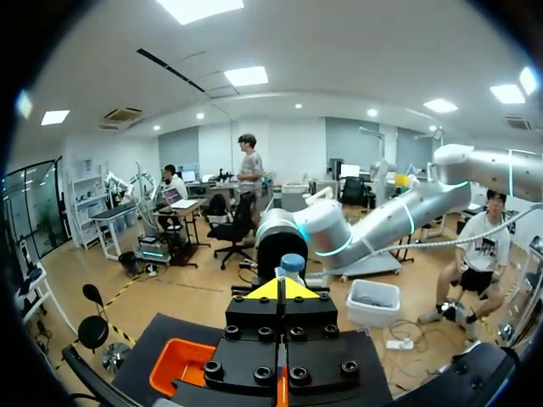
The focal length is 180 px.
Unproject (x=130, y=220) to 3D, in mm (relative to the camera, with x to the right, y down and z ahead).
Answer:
(-3866, 234, 3464)

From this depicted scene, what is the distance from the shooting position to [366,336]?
1.259ft

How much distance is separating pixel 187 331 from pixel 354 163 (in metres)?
5.314

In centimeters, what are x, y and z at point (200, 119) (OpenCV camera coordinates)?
(-211.5, -245.3, 402.6)

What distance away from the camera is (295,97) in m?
3.053

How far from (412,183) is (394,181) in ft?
3.059

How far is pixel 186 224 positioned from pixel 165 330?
92.90 inches

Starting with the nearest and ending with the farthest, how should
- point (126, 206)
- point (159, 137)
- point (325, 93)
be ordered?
point (126, 206) < point (325, 93) < point (159, 137)

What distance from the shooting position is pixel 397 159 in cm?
461.1

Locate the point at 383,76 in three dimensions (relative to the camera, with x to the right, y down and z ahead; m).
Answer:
(1.552, -2.037, 1.798)

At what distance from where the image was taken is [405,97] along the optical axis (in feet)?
7.427

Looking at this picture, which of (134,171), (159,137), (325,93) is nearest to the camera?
(325,93)

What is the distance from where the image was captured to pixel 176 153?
4.869 meters

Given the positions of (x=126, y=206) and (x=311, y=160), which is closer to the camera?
(x=126, y=206)

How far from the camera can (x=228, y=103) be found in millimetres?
3073

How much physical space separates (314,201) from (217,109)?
3241 mm

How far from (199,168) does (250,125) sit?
6.538ft

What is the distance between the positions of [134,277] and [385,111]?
18.471 feet

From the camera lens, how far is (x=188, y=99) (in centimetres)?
269.8

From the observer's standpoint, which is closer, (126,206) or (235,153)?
(126,206)

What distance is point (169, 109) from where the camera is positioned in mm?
2853

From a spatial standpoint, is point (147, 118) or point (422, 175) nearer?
point (147, 118)

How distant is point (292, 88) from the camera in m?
2.790
